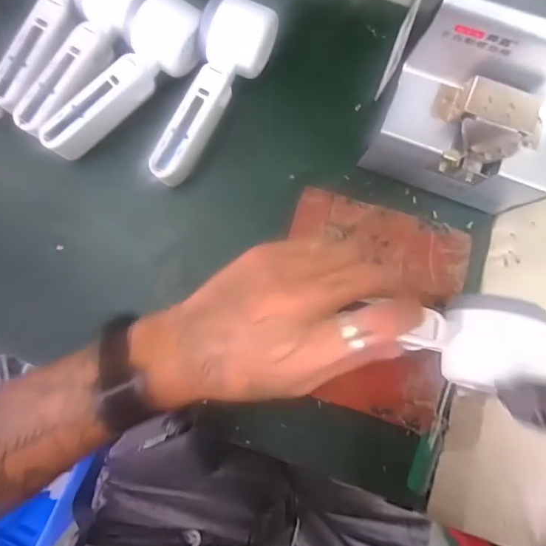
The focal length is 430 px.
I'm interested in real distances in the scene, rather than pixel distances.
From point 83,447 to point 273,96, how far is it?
0.308 metres

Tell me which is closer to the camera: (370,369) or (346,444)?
(370,369)

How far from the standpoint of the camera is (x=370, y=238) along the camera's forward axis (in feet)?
1.069

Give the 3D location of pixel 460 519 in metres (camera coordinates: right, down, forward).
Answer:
(0.135, 0.175, 0.352)

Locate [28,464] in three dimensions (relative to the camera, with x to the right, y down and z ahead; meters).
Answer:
(-0.152, 0.116, 0.277)

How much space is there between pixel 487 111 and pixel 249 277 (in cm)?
18.3

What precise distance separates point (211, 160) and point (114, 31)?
134 millimetres

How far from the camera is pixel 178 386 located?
26.6 centimetres

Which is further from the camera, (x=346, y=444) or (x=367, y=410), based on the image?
(x=346, y=444)

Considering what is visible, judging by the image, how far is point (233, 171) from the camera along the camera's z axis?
0.380m

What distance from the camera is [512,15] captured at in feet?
0.761

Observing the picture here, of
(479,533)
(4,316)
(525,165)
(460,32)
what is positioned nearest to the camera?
(460,32)

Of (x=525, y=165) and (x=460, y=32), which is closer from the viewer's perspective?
(x=460, y=32)

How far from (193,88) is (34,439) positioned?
0.265m

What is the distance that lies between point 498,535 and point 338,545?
184 millimetres

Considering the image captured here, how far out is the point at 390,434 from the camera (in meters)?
0.354

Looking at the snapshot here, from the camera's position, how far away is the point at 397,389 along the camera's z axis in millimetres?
320

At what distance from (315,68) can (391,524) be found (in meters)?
0.472

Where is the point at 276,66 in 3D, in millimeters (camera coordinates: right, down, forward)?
(3, -186, 370)

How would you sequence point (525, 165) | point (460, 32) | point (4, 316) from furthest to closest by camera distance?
point (4, 316) → point (525, 165) → point (460, 32)

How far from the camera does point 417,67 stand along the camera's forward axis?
294 millimetres

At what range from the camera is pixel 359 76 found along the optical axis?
1.214 feet

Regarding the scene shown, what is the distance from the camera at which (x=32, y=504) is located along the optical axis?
0.758 metres
